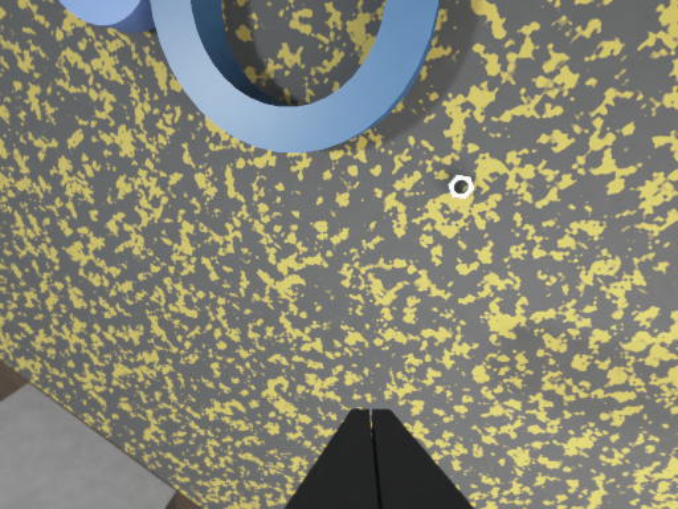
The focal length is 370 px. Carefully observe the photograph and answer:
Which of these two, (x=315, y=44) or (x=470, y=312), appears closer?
(x=315, y=44)

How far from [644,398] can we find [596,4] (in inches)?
7.02

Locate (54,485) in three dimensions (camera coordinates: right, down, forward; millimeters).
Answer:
(-1132, 921, 1493)

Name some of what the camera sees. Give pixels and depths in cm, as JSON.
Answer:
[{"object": "nut", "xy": [464, 192], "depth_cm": 16.6}]

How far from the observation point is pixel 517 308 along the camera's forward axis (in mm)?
184

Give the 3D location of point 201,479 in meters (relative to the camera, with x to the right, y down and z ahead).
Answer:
(-0.107, 0.175, 0.293)

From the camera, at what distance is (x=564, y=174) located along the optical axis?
0.16m

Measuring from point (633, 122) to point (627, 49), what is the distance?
2.7cm

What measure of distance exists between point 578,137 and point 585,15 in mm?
43

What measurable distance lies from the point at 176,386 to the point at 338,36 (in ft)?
0.78

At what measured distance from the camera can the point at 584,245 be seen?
0.17 metres

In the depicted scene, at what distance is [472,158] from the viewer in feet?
0.54

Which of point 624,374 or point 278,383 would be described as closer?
point 624,374

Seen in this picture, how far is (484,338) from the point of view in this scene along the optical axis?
7.62 inches

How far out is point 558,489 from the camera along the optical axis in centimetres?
21.7

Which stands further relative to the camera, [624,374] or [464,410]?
[464,410]

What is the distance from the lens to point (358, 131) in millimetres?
148

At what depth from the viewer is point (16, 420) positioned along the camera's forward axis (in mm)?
1568
